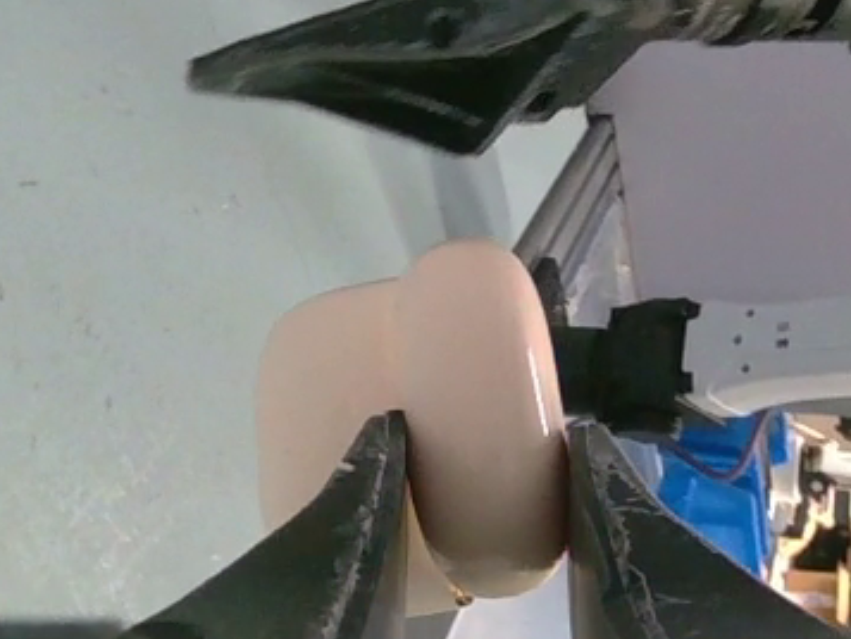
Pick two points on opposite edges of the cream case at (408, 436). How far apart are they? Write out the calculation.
Physical span ~ 5.0 cm
Edge pixels: (380, 282), (440, 610)
Span in the image = sqrt((440 - 380)**2 + (610 - 282)**2) = 333 px
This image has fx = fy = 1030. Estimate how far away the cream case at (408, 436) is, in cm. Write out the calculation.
Depth = focal length * physical span / span in the image = 1030 * 5.0 / 333 = 15.5 cm
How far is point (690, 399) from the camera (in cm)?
63.0
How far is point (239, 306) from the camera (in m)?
0.445
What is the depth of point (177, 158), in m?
0.404
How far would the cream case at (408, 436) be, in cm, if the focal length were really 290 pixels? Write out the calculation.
Depth = focal length * physical span / span in the image = 290 * 5.0 / 333 = 4.4 cm
